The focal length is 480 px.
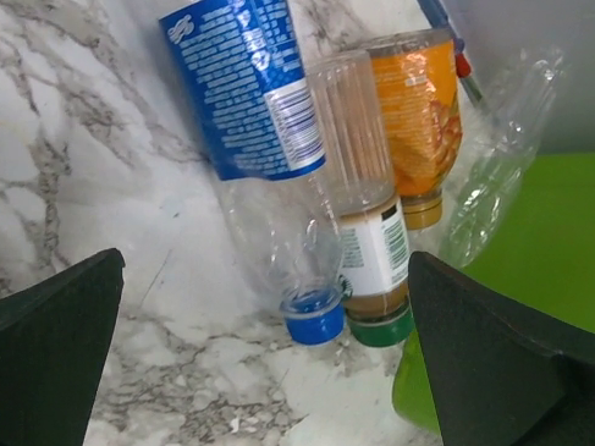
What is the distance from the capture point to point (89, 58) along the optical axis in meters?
0.194

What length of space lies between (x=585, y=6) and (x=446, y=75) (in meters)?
0.148

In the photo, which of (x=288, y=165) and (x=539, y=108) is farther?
(x=539, y=108)

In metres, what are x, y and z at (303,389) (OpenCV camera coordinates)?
(0.004, 0.104, 0.306)

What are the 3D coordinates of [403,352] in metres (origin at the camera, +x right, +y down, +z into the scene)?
(0.082, 0.099, 0.375)

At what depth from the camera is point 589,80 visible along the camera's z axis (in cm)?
37.0

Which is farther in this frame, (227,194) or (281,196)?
(227,194)

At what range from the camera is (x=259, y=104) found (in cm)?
18.5

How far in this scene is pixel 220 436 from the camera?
26.6 cm

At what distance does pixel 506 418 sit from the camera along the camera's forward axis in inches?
3.43

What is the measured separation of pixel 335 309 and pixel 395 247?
1.98 inches

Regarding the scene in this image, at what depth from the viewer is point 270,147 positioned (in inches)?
7.56

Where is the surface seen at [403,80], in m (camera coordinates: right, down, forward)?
(0.057, -0.077, 0.254)

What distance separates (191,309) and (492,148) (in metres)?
0.233

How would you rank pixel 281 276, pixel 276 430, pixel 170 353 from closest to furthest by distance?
pixel 170 353, pixel 281 276, pixel 276 430

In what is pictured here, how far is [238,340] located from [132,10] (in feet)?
0.572

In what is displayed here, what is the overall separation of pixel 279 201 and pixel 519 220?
226mm

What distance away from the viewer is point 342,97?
0.752 feet

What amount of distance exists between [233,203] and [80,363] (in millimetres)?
137

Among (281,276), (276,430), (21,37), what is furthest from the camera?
(276,430)

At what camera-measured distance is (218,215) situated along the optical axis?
9.71 inches

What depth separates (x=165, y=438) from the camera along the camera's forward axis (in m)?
0.242

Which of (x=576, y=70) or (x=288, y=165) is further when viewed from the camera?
(x=576, y=70)
